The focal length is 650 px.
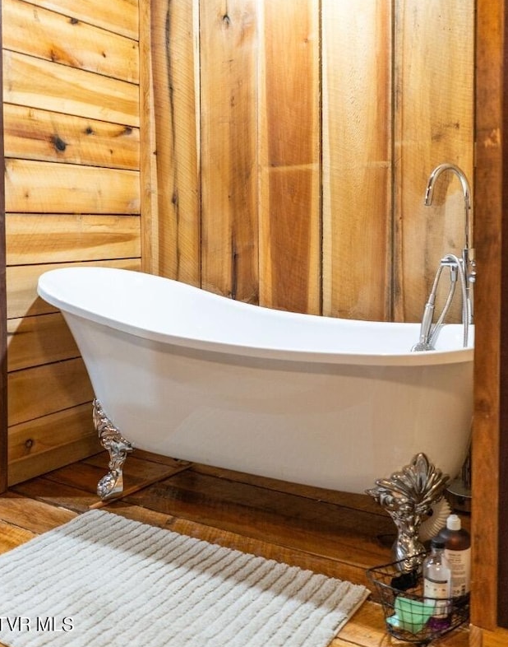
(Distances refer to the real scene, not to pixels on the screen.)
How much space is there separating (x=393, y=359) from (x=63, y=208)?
145 cm

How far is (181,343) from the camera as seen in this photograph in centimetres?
163

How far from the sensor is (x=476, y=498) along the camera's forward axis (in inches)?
51.5

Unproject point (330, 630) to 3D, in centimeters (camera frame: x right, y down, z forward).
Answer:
(16, 65, 138)

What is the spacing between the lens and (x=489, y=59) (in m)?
1.23

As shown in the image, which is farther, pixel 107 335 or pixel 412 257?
pixel 412 257

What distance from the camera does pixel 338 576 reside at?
5.31 ft

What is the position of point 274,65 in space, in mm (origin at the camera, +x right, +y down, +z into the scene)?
(77, -946, 2379)

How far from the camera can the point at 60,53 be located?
2.31 meters

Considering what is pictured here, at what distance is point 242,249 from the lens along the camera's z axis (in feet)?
8.28

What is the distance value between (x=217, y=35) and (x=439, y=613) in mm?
2137

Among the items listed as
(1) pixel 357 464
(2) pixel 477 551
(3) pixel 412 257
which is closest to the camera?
(2) pixel 477 551

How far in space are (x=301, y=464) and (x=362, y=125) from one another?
1.21m

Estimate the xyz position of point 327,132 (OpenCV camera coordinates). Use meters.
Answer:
(0.26, -0.68, 2.29)

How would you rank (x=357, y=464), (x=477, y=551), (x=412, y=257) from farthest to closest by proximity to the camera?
(x=412, y=257), (x=357, y=464), (x=477, y=551)

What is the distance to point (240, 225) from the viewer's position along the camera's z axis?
252 centimetres

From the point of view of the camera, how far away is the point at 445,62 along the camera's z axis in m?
2.06

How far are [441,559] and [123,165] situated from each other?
1904mm

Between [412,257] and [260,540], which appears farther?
[412,257]

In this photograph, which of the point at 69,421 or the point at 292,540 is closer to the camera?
the point at 292,540

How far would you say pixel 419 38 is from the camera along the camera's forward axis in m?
2.10

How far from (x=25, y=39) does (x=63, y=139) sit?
340mm

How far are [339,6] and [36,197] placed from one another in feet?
4.06
